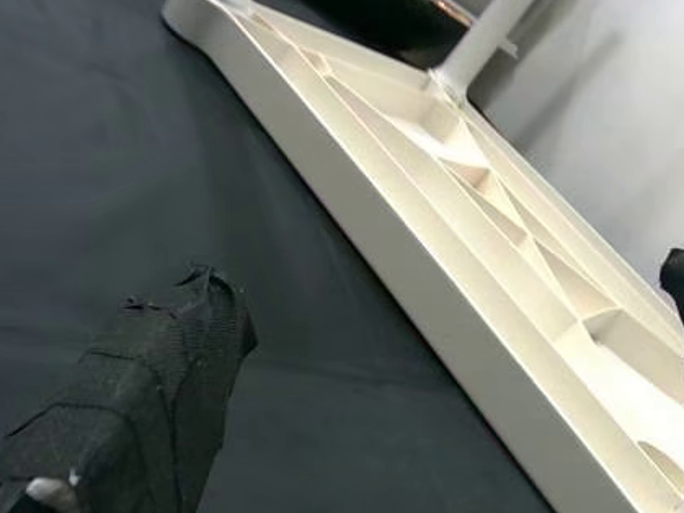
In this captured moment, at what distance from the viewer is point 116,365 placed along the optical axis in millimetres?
73

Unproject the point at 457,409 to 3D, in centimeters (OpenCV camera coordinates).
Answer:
(6.2, 8.1, 34.9)

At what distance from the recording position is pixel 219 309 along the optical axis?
9.1 centimetres

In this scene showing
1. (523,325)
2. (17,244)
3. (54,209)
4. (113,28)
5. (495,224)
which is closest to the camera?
(17,244)

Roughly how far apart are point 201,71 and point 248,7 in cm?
7.5

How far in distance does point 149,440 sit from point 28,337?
17.4 centimetres

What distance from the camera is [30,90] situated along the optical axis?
331mm

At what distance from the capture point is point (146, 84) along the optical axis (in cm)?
41.1

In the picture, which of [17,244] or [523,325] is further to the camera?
[523,325]

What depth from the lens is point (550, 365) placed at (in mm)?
374

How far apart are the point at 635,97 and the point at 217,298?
81.6cm

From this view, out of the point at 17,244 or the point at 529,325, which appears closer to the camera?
the point at 17,244

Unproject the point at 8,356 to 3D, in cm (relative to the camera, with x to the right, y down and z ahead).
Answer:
(-10.3, 3.1, 21.7)

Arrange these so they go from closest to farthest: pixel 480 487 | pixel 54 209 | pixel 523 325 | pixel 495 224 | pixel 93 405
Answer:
1. pixel 93 405
2. pixel 54 209
3. pixel 480 487
4. pixel 523 325
5. pixel 495 224

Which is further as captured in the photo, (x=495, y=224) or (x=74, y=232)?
(x=495, y=224)

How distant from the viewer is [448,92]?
0.734 meters

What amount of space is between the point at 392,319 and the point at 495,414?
0.078m

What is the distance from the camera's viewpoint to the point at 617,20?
2.709ft

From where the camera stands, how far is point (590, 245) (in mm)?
622

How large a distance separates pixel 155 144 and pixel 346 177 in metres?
0.116

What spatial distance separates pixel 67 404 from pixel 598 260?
612mm

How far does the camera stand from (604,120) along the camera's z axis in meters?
0.808

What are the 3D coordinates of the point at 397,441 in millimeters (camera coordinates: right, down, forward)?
(25, 84, 299)
